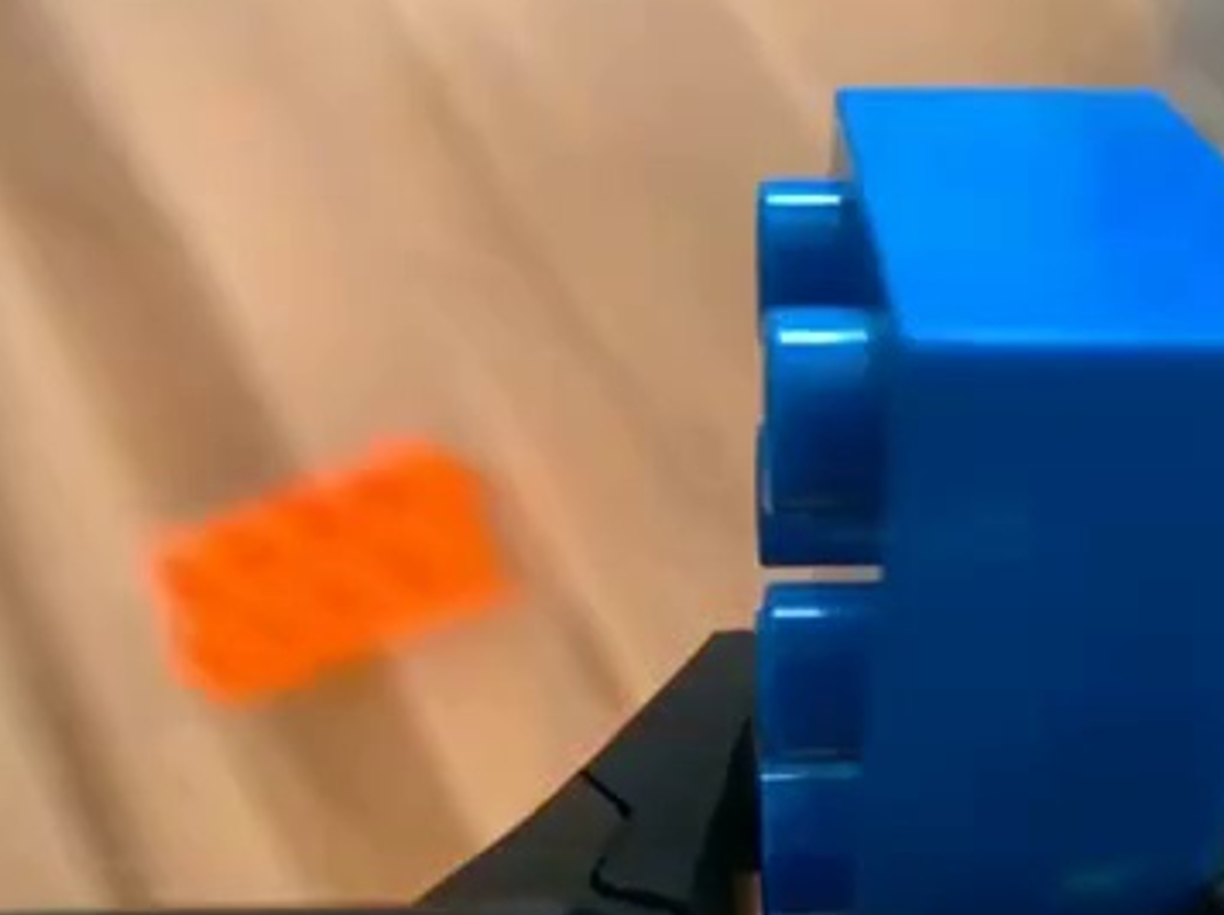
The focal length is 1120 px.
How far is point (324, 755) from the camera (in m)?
0.242
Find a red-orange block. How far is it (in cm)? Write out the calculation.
Position in the image: (354, 563)
Endpoints: (173, 636), (483, 508)
Span in the image = sqrt((483 - 173)^2 + (636 - 508)^2) = 335 px
Real span ≈ 6.8 cm
Distance from the camera = focal length * real span / span in the image = 1120 * 6.8 / 335 = 22.7 cm
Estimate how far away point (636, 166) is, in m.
0.242
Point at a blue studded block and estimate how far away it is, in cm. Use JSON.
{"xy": [1085, 375], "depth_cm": 4.8}
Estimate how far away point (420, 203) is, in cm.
25.1
